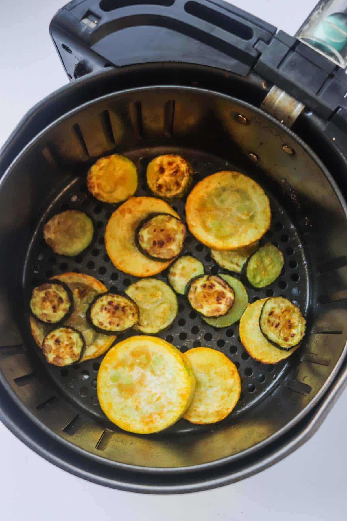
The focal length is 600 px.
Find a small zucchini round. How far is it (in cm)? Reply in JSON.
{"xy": [212, 386], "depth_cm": 40.5}
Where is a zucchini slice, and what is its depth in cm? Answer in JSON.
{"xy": [145, 385], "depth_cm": 39.6}
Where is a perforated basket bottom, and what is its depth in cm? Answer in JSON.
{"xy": [186, 318], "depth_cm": 41.6}
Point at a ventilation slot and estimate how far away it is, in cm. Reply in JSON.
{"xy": [169, 118], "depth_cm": 39.8}
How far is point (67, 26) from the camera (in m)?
0.345
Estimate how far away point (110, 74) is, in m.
0.348
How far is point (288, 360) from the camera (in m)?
0.414
